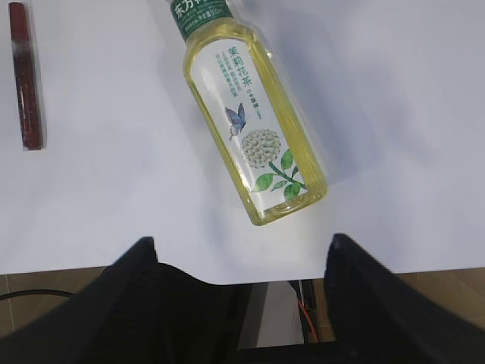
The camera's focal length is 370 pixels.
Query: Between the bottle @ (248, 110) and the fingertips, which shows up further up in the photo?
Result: the bottle @ (248, 110)
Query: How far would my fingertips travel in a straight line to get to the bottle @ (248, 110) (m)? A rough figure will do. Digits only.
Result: 0.14
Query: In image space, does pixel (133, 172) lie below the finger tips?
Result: no
